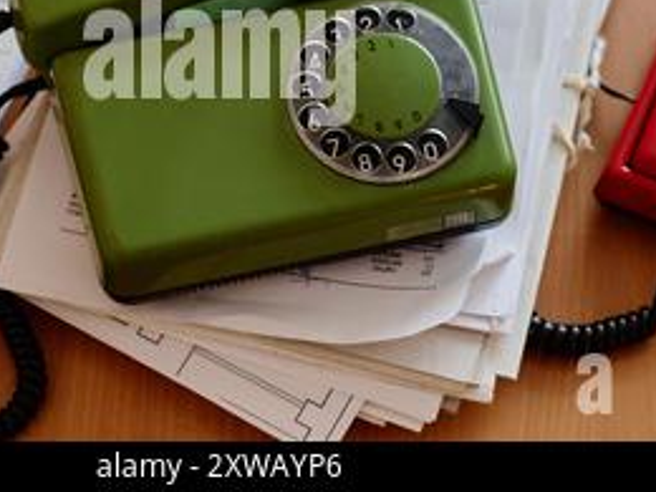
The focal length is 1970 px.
Prompt: Estimate the distance between the camera and the white document sheet @ 228,306.
A. 432 millimeters
B. 812 millimeters
C. 230 millimeters
Response: B.

Prompt: How much is the width of the number dial plate @ 402,145?
A. 76 millimeters
B. 36 millimeters
C. 17 millimeters
Response: A.

